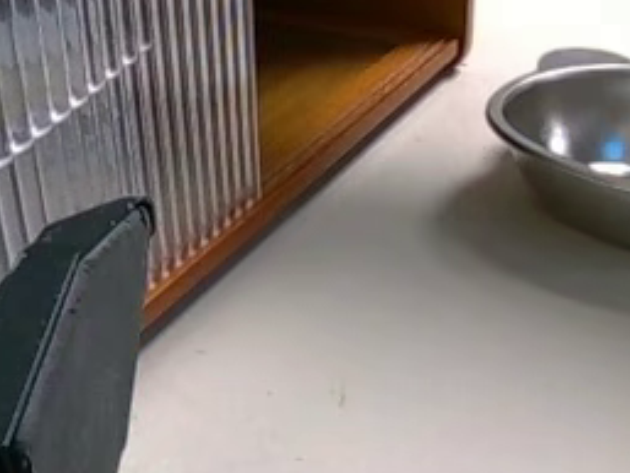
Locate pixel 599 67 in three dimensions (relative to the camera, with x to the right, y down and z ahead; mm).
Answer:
(135, -81, 445)

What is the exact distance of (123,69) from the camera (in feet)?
0.96

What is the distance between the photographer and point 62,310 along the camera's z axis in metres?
0.08

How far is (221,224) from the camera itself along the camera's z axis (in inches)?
14.38

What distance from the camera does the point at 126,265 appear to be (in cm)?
10.0

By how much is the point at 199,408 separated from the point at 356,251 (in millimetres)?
105

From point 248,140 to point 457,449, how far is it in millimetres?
147

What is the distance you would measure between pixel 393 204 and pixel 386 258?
0.04 metres

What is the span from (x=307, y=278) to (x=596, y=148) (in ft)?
0.54

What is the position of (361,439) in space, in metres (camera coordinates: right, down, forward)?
(0.014, 0.060, 0.288)

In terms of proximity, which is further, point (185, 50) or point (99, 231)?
point (185, 50)

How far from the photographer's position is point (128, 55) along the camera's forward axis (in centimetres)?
29.4

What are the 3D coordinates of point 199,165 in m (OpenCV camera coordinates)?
(-0.041, -0.026, 0.344)

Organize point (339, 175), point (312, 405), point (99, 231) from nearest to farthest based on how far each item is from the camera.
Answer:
1. point (99, 231)
2. point (312, 405)
3. point (339, 175)

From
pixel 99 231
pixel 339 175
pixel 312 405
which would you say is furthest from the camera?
pixel 339 175

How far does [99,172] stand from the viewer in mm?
295

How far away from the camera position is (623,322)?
33.4 centimetres

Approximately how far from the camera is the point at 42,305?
0.269 feet

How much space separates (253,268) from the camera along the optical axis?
37.0 centimetres

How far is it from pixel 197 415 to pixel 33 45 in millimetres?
120

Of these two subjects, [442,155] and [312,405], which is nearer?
[312,405]
